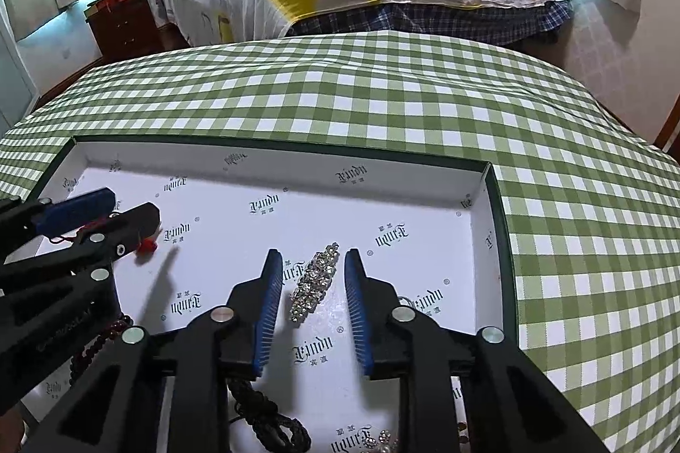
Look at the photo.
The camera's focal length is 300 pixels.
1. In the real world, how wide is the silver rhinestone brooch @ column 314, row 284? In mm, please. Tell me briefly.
The silver rhinestone brooch @ column 314, row 284 is roughly 16 millimetres across.
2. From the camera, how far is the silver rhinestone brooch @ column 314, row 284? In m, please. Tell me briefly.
The silver rhinestone brooch @ column 314, row 284 appears at a camera distance of 0.142 metres.
